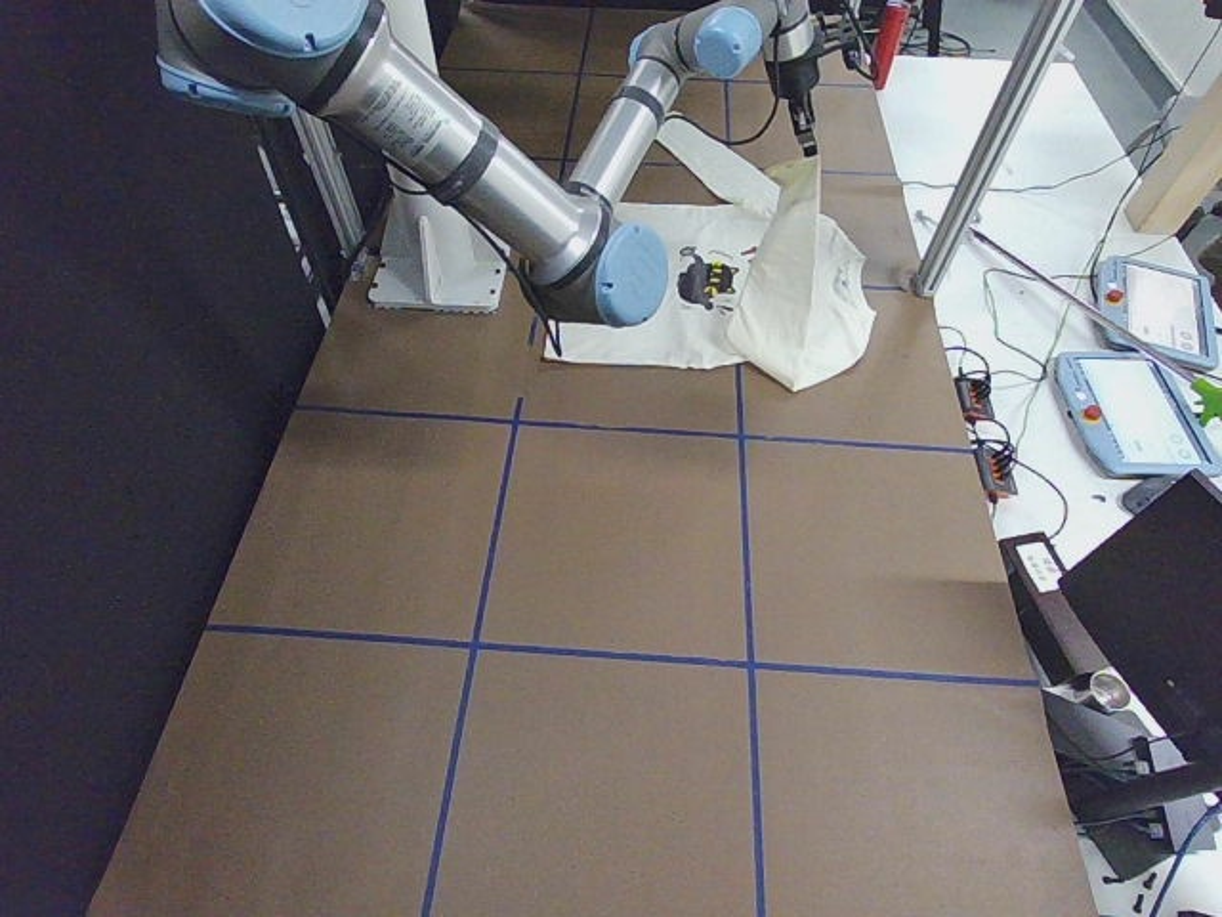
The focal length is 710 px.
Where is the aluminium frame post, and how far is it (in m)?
(1047, 31), 1.015 m
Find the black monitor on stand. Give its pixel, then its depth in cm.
(1125, 640), 92.7 cm
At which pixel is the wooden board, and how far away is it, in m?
(1184, 172), 1.592 m
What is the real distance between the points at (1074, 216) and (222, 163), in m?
1.885
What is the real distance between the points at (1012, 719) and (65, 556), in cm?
121.5
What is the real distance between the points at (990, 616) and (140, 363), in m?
1.236
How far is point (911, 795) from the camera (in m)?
0.909
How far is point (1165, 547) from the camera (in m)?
0.828
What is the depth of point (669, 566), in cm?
109.2
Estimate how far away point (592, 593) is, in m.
1.066
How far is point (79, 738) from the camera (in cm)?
86.4
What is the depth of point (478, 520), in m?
1.140
